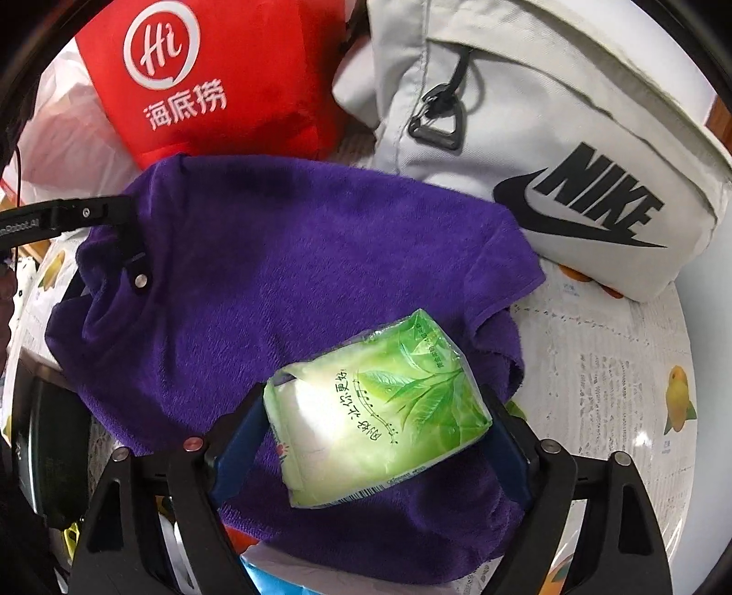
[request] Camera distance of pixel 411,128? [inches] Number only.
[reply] 5.4
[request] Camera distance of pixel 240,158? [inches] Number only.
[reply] 7.1
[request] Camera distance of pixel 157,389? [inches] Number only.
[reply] 5.2
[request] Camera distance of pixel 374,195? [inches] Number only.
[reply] 6.8
